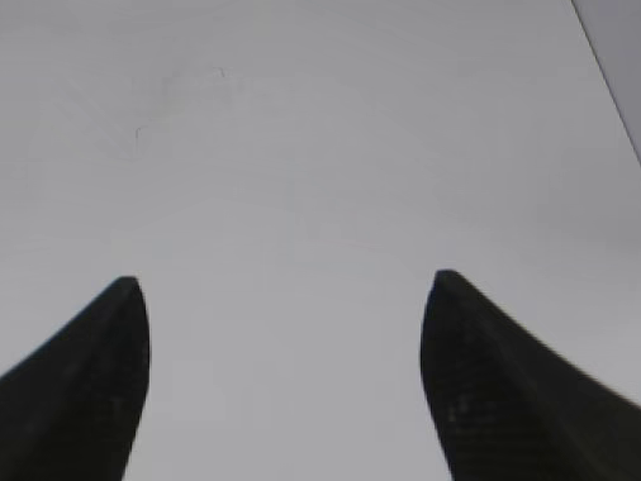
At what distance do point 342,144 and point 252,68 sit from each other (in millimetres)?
99

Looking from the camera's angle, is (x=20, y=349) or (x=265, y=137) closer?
(x=20, y=349)

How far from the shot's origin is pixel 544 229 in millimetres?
417

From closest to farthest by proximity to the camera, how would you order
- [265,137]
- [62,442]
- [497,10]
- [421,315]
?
[62,442], [421,315], [265,137], [497,10]

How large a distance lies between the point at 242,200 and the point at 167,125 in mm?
82

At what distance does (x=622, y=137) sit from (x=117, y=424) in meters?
0.469

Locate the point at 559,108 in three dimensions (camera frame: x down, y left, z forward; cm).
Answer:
(-10.3, -18.5, 48.7)

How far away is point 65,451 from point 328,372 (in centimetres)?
26.9

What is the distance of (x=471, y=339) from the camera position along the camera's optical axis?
0.099 metres

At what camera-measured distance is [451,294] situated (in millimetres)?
110

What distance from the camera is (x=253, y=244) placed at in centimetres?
38.0

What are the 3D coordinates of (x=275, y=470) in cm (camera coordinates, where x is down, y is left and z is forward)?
(11.1, 2.2, 31.1)

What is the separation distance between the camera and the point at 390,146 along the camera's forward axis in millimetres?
442

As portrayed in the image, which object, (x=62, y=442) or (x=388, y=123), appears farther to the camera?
(x=388, y=123)

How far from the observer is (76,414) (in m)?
0.083

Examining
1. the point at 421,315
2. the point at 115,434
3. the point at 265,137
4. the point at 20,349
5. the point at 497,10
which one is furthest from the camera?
the point at 497,10

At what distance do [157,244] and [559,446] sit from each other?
325mm

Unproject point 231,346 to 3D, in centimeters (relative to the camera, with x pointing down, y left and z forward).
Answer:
(5.7, 4.9, 34.3)

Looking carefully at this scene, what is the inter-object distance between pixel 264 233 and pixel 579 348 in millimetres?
196

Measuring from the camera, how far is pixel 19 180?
38.4cm

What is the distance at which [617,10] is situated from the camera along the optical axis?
50.1 cm

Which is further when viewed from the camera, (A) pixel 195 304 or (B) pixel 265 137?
(B) pixel 265 137

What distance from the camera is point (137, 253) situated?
1.201 ft
